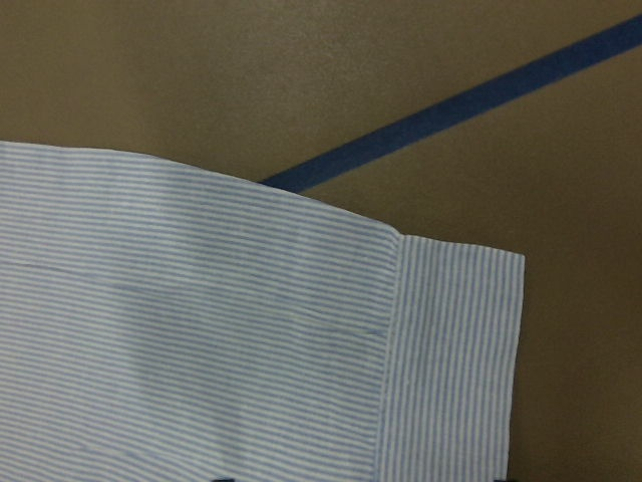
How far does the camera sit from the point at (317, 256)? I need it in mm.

173mm

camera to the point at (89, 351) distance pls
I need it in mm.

190mm

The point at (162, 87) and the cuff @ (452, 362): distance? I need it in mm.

157mm

